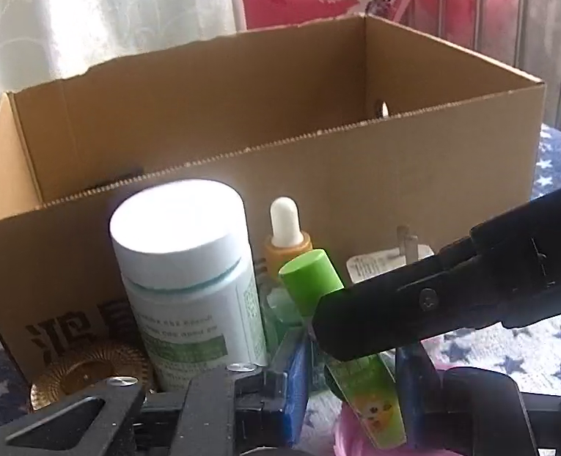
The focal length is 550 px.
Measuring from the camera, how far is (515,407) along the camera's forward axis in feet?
0.278

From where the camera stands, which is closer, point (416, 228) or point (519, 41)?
point (416, 228)

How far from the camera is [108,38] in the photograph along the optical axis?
41.84 inches

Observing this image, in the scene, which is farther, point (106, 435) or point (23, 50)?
point (23, 50)

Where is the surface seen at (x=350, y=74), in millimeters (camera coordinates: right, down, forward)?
(54, -123, 427)

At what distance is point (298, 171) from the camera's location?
8.67 inches

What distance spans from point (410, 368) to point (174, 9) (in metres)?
1.146

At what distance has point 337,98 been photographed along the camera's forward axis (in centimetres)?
44.4

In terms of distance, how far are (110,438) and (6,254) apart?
0.433 ft

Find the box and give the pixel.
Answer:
[244,144]

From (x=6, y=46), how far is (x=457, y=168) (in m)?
0.897

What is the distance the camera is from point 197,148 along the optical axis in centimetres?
43.7

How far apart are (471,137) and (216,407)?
189mm

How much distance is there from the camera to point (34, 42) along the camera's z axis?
886 millimetres

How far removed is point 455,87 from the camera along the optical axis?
0.292m

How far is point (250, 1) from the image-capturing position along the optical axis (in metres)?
1.449

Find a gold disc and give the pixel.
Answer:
(89, 378)

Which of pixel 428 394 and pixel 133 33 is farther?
pixel 133 33

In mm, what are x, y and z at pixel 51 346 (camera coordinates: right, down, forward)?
(-98, 49, 216)
